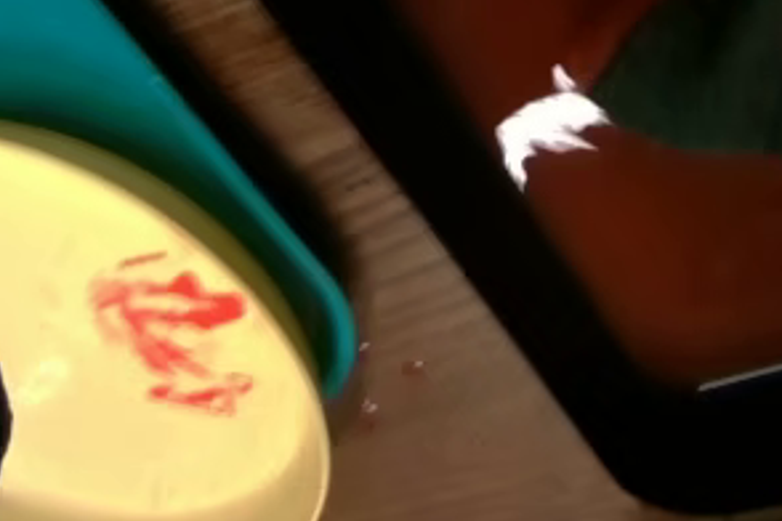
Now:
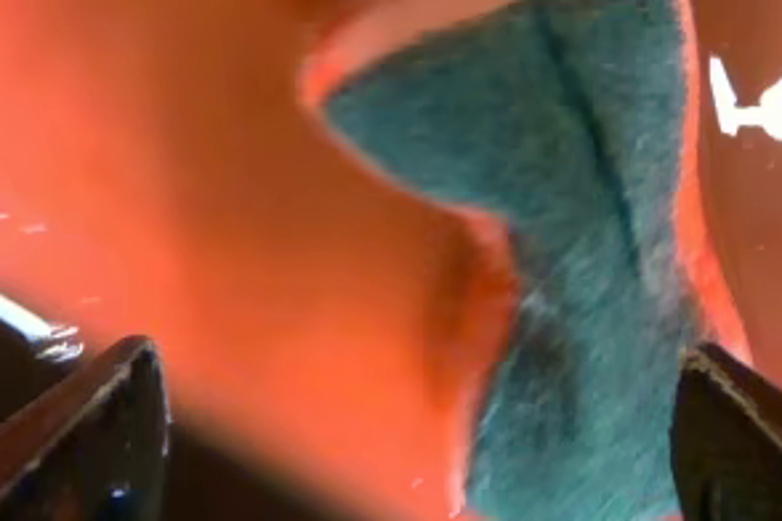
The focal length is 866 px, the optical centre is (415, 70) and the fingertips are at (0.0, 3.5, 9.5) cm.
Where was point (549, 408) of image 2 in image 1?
[686, 40]
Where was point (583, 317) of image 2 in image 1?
out of view
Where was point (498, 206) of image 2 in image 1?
out of view
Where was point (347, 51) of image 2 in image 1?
out of view
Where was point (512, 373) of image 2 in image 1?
[670, 9]
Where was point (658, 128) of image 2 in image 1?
out of view
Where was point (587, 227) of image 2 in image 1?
out of view
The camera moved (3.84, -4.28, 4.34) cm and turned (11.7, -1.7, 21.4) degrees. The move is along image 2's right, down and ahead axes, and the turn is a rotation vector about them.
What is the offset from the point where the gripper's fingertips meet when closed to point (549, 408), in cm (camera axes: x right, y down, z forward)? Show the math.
Match in image 1: (686, 40)
Lens distortion: small
Corrected for the turn = (686, 40) rotated by (-11.7, 1.7, -21.4) degrees = (717, 111)
Shift in y = 111 − 408 = -297 px
Pixels from centre = 111 − 70 = 41 px
Depth = (focal length × move down − pixels from centre × move ahead) ÷ shift = (866 × (-4.28) − 41 × 4.34) ÷ (-297) = (-3706.48 − 177.94) ÷ (-297) = -3884.42 ÷ (-297) = 13.1 cm
Right of the camera = (x − centre x) × depth ÷ focal length = (549 − 415) × 13.1 ÷ 866 = 2.0 cm
Down from the camera = (y − centre y) × depth ÷ focal length = (408 − 70) × 13.1 ÷ 866 = 5.1 cm
Offset = (right, down, depth) − fingertips = (2.0, 5.1, 13.1) − (0.0, 3.5, 9.5) = (2.0, 1.6, 3.6) cm
Would closing now pinch that exact spot? no
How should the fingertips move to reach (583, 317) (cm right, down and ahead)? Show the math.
Match in image 1: out of view, so can't triangulate
Depth by eye ≈ 12.1 cm
Right of the camera = (x − centre x) × depth ÷ focal length = (583 − 415) × 12.1 ÷ 866 = 2.3 cm
Down from the camera = (y − centre y) × depth ÷ focal length = (317 − 70) × 12.1 ÷ 866 = 3.5 cm
Offset = (right, down, depth) − fingertips = (2.3, 3.5, 12.1) − (0.0, 3.5, 9.5) = (2.3, 0.0, 2.6) cm
Would closing now pinch that exact spot? no
